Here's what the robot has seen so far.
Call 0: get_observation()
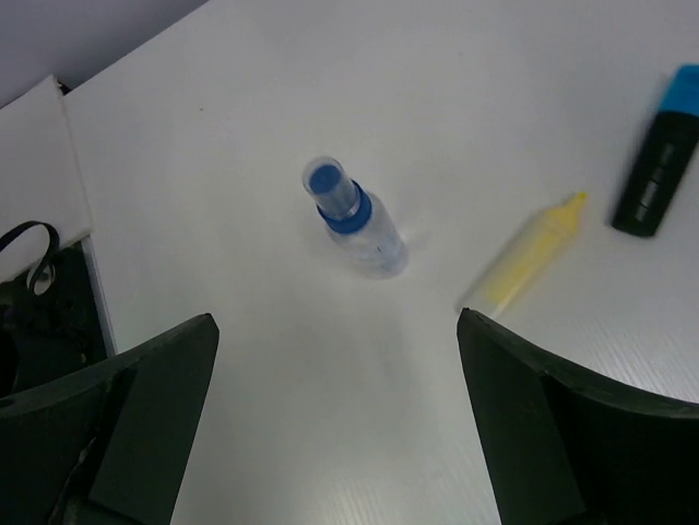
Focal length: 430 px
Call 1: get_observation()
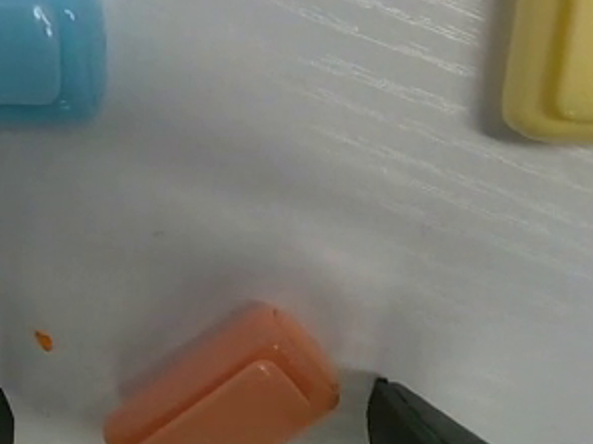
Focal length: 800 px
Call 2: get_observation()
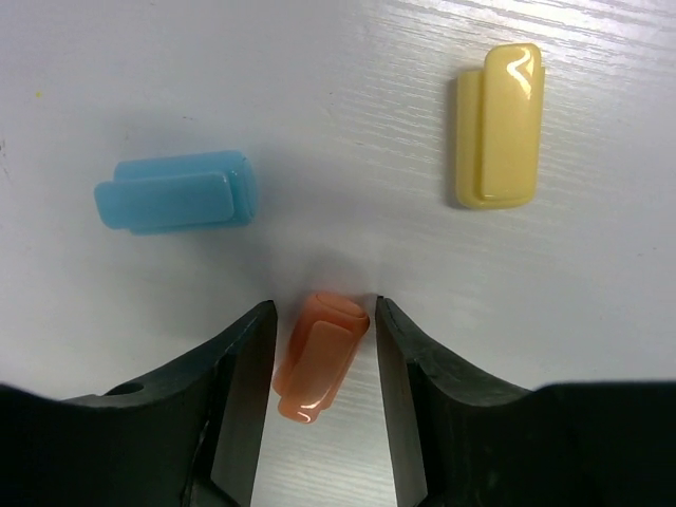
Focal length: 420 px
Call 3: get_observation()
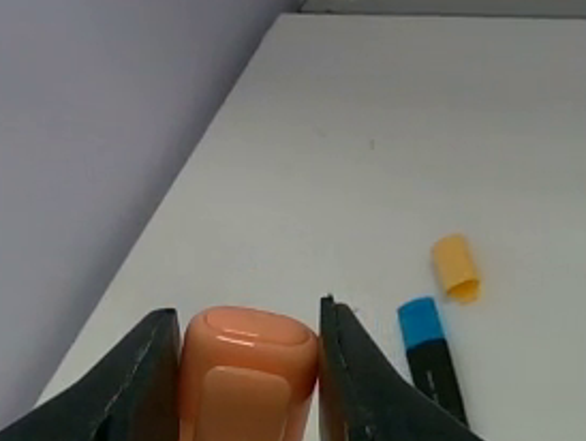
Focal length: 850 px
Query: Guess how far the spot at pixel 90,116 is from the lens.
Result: roughly 0.700 m
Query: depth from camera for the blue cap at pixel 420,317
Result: roughly 0.530 m
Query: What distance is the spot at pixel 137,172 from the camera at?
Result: roughly 0.747 m
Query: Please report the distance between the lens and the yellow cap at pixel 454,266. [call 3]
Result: roughly 0.539 m
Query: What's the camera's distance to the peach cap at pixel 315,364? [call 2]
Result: roughly 0.141 m
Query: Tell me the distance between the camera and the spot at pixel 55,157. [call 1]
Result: roughly 0.135 m
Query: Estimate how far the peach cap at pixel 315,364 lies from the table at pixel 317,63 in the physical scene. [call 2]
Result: roughly 0.096 m
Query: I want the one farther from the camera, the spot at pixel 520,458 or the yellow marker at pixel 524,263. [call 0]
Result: the yellow marker at pixel 524,263
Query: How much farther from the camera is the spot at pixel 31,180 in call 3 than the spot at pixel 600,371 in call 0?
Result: 0.430 m
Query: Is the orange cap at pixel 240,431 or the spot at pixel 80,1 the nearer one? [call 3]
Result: the orange cap at pixel 240,431
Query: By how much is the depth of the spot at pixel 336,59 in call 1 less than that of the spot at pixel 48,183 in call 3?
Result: 0.547 m
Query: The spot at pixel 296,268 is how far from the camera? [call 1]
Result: roughly 0.142 m
